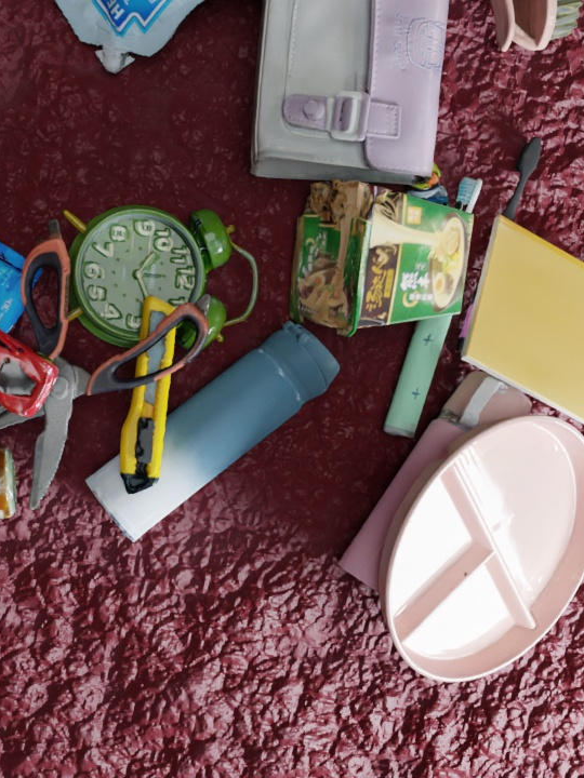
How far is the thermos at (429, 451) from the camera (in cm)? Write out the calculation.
Edge pixels: (507, 384), (345, 572)
Physical size parallel to the image plane ≈ 20.0 cm
Size in the image = √((507 - 345)² + (572 - 384)²) = 248 px
Focal length ≈ 990 px
Distance from the camera = focal length × physical size / size in the image = 990 × 20.0 / 248 = 79.8 cm
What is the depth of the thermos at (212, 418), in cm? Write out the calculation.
Edge pixels: (107, 513), (321, 344)
Physical size parallel to the image plane ≈ 21.9 cm
Size in the image = √((321 - 107)² + (513 - 344)²) = 273 px
Distance from the camera = focal length × physical size / size in the image = 990 × 21.9 / 273 = 79.4 cm
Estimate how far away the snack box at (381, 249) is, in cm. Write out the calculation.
Edge pixels: (294, 256), (468, 256)
Physical size parallel to the image plane ≈ 13.7 cm
Size in the image = 468 - 294 = 174 px
Distance from the camera = focal length × physical size / size in the image = 990 × 13.7 / 174 = 77.9 cm
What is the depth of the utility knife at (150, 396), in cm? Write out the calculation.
Edge pixels: (158, 298), (134, 493)
Physical size parallel to the image plane ≈ 14.9 cm
Size in the image = √((158 - 134)² + (493 - 298)²) = 196 px
Distance from the camera = focal length × physical size / size in the image = 990 × 14.9 / 196 = 75.3 cm
